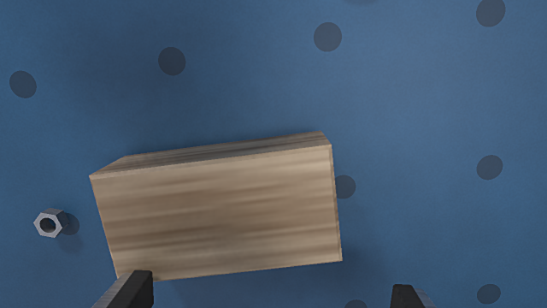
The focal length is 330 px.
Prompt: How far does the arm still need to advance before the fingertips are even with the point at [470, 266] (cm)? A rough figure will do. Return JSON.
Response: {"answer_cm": 3}

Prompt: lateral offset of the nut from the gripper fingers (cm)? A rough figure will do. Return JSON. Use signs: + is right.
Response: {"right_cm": -9}

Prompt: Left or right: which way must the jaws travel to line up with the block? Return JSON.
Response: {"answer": "left"}

